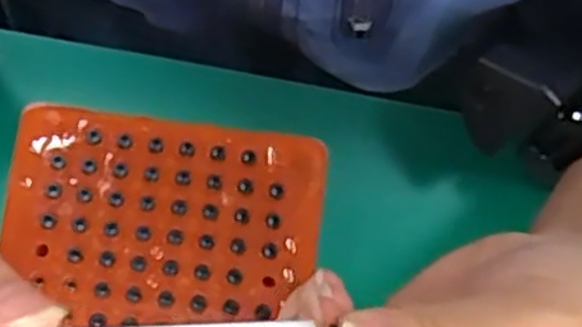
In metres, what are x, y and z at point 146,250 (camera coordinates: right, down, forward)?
(-0.041, 0.025, 0.227)

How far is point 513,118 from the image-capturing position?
0.289 m

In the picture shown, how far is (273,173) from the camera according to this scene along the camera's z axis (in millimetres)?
234

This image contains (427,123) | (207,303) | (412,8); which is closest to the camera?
(207,303)

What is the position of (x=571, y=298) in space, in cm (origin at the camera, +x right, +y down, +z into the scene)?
(6.0, 2.9, 18.5)

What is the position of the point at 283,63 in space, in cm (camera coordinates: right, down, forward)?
(-0.3, -4.1, 33.7)

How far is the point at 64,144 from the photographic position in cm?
22.8

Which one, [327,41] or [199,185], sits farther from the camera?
[327,41]

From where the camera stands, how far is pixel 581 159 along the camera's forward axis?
10.78 inches

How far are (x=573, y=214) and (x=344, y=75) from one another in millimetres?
100

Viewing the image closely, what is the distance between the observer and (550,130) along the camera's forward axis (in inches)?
11.21

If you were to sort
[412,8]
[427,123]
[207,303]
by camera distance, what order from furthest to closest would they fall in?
1. [427,123]
2. [412,8]
3. [207,303]

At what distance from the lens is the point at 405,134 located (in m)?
0.319

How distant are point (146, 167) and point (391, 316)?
9.3 cm

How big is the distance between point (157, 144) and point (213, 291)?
45mm

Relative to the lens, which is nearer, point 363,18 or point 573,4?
point 363,18

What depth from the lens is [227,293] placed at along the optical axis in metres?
0.227

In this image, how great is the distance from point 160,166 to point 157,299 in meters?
0.038

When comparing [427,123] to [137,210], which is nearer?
[137,210]

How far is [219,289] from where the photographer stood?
0.227m

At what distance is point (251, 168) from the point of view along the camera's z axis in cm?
23.3

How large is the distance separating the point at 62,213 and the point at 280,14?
0.363ft

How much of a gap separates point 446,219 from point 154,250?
131 mm
